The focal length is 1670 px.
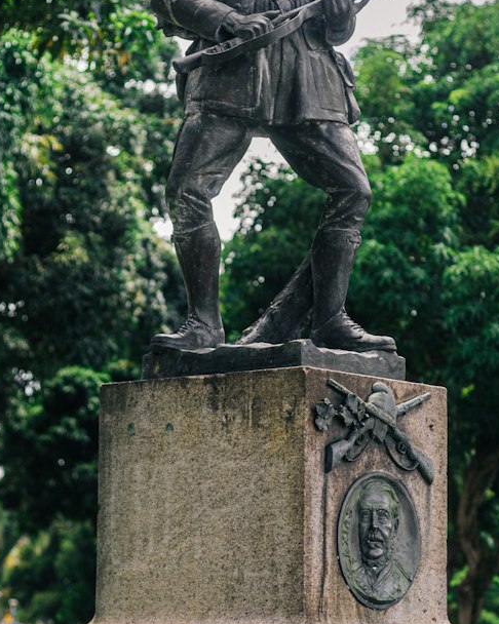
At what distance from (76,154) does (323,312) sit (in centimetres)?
1729

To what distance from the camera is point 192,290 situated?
602cm

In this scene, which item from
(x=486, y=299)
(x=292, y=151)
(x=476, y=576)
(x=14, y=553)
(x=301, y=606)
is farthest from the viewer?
(x=14, y=553)

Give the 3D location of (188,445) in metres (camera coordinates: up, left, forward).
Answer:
(-0.45, 0.20, 5.57)

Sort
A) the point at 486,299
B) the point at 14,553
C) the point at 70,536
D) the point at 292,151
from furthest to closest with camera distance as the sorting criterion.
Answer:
the point at 14,553
the point at 70,536
the point at 486,299
the point at 292,151

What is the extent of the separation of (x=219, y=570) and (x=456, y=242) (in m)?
16.6

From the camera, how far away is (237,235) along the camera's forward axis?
2352 centimetres

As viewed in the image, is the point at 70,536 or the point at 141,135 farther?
the point at 70,536

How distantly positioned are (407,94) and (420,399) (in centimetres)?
1853

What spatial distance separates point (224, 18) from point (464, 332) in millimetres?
15811

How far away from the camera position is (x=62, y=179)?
74.6 ft

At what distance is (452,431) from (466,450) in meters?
0.89

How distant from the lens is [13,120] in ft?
60.6

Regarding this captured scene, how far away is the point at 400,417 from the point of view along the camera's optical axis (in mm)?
5639

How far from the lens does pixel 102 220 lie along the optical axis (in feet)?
73.3

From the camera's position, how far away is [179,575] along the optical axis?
5.53 metres

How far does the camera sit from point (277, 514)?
17.2 feet

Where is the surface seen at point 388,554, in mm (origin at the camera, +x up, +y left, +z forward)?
(-795, -455, 5448)

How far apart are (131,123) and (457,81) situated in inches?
184

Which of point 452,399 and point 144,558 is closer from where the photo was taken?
point 144,558

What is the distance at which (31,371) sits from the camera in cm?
2384

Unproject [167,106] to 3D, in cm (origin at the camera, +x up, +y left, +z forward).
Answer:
(350, 138, 2854)

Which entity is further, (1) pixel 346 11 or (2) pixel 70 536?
(2) pixel 70 536
